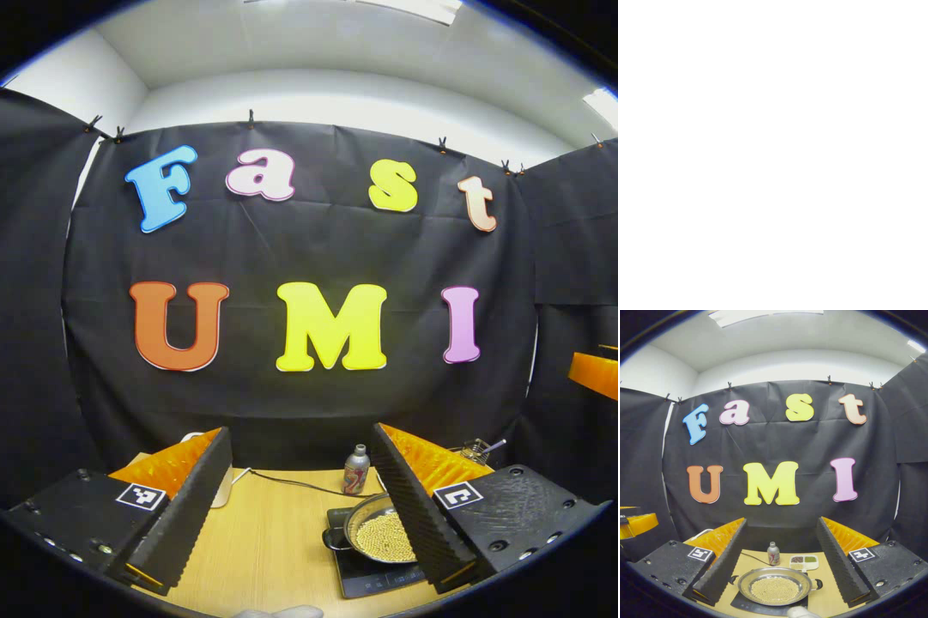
**What's the camera's distance to the divided tray near <803, 562>?
(A) 93.1 centimeters
(B) 54.8 centimeters**
B

**Given the point at <668, 510> and the point at <750, 551>, return the one farther from the camera.
(A) the point at <750, 551>
(B) the point at <668, 510>**
B

**The point at <718, 471> or the point at <841, 436>: which one is farther away from the camera?
(A) the point at <841, 436>
(B) the point at <718, 471>**
B

